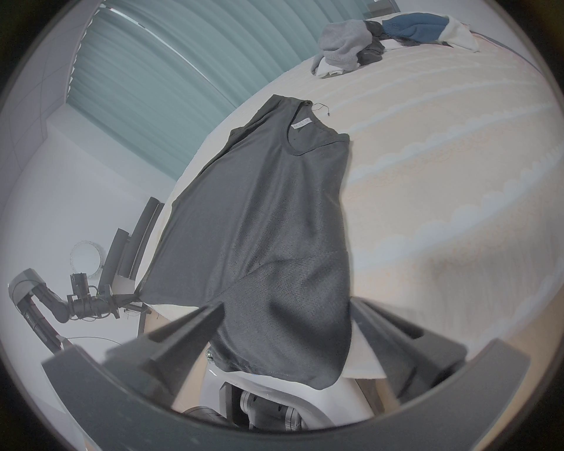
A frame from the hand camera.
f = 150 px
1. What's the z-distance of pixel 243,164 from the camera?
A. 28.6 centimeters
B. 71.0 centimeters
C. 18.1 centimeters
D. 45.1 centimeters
A
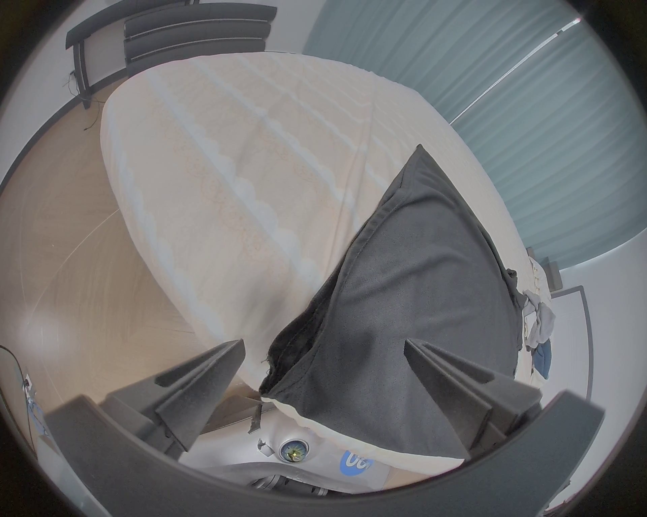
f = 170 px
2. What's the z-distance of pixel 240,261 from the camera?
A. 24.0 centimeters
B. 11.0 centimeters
B
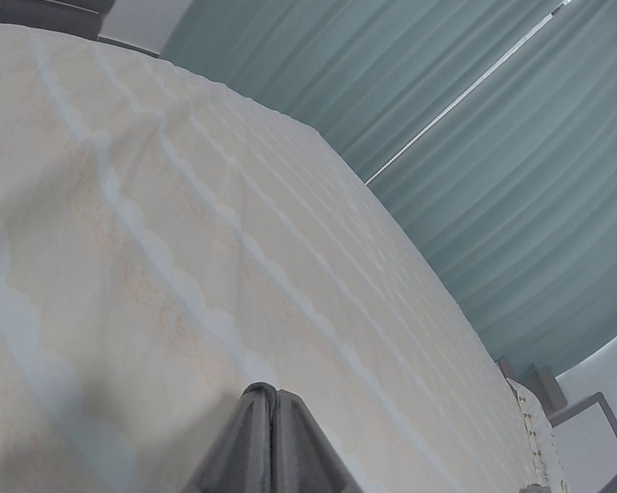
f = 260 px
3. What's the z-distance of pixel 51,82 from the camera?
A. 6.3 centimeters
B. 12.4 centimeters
B
